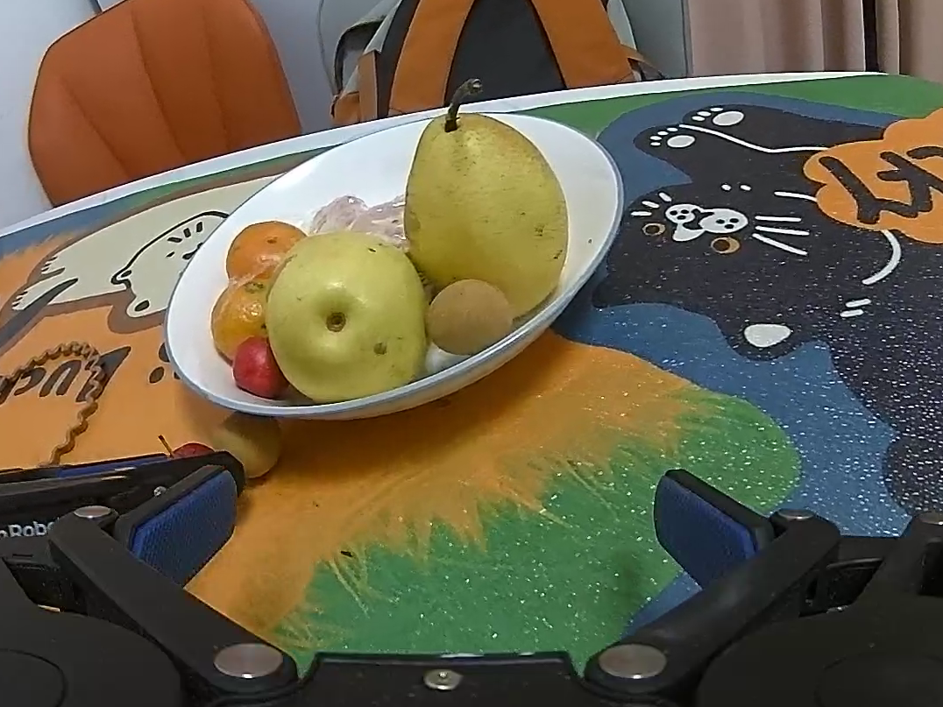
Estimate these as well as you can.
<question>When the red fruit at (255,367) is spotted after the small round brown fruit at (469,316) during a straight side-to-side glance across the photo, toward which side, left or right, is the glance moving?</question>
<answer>left</answer>
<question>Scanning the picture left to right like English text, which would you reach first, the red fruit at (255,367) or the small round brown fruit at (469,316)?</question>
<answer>the red fruit</answer>
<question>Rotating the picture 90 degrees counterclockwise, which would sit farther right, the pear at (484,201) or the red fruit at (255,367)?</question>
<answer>the red fruit</answer>
